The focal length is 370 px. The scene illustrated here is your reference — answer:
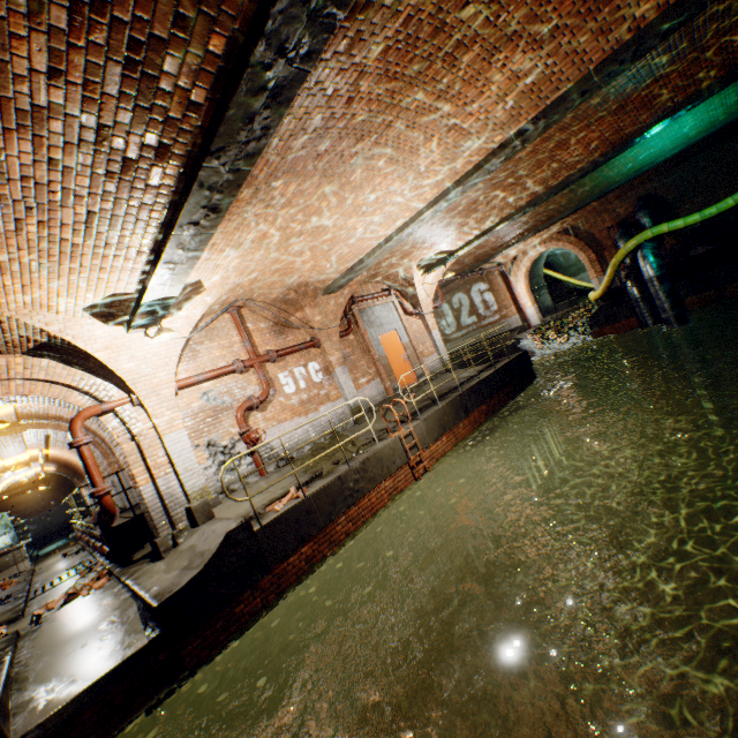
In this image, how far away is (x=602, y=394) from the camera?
18.2m

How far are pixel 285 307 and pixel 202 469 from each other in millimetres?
4730

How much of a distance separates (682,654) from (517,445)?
6592 mm

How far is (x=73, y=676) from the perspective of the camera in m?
4.98

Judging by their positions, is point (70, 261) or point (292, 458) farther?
point (292, 458)

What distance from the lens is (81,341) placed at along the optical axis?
662 cm

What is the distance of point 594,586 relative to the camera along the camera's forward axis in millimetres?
8789

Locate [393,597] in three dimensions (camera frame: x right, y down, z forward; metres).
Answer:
(0.53, 4.88, 7.88)

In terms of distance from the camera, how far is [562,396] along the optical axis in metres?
19.4

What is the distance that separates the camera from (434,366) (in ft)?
48.4

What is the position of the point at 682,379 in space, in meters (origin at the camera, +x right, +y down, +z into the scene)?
(12.81, 0.45, 15.10)

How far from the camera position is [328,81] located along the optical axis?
12.1 ft

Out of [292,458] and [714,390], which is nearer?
[292,458]

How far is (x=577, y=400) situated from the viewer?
19.1 m

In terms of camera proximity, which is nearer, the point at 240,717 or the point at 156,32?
the point at 156,32

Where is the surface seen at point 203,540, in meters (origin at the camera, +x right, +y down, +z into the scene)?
(-2.98, 3.08, 6.64)

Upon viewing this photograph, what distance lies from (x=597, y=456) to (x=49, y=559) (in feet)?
80.1

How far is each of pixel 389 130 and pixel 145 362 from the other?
6.35 meters

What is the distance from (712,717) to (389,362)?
33.8 feet

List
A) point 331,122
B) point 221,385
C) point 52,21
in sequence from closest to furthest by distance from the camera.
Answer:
1. point 52,21
2. point 331,122
3. point 221,385

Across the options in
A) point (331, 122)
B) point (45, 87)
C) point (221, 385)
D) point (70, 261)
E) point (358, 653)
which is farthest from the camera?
point (221, 385)

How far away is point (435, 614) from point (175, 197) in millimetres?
9431

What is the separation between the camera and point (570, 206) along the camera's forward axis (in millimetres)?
14320
